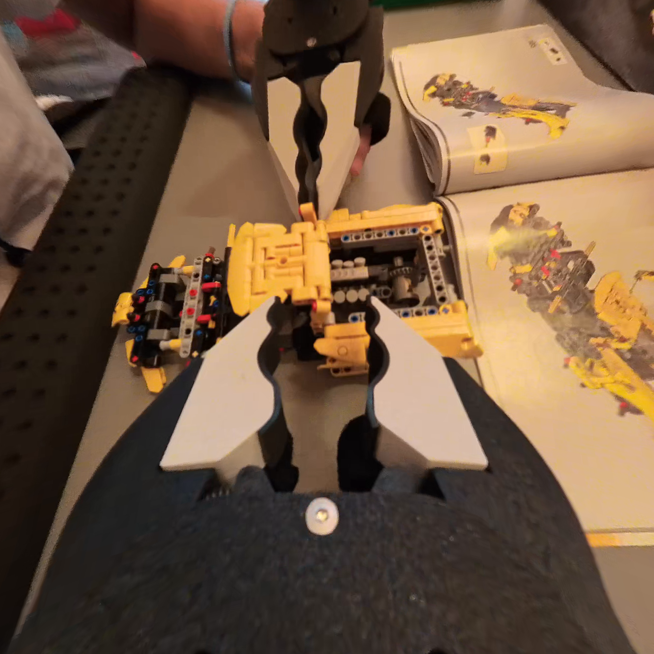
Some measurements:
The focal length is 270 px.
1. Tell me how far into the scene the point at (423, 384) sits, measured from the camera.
Approximately 82 mm.
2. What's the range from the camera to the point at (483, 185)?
241 mm from the camera.
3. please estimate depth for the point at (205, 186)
The depth is 295 mm.
